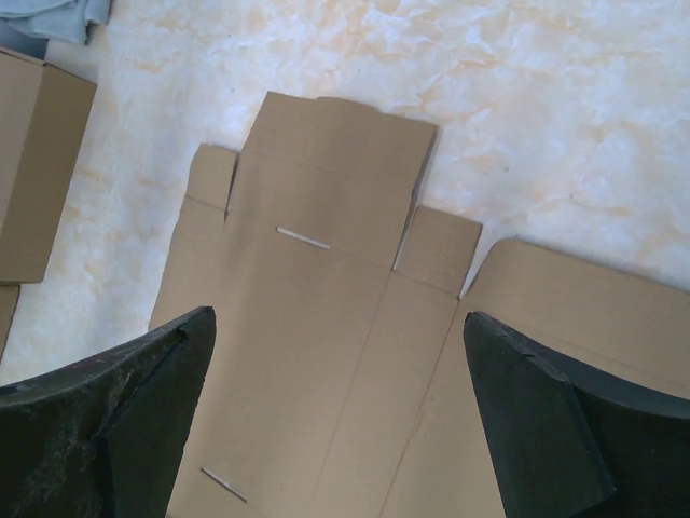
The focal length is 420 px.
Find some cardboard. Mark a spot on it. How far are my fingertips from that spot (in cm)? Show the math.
Where the fingertips would meet: at (334, 320), depth ≈ 14.9 cm
Cardboard: at (46, 101), depth ≈ 47.0 cm
Forward = object depth - fingertip depth = 47.0 - 14.9 = 32.1 cm
Right of the fingertips ≈ -33.2 cm
Down from the fingertips ≈ -20.1 cm
Distance = √(forward² + right² + down²) = √(32.1² + (-33.2)² + (-20.1)²) = 50.4 cm
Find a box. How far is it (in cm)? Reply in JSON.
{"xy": [336, 412], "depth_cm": 36.8}
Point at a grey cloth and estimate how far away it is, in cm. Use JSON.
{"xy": [66, 21], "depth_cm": 50.6}
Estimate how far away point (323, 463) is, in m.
0.37
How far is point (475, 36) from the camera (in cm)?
33.1
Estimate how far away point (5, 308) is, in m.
0.55
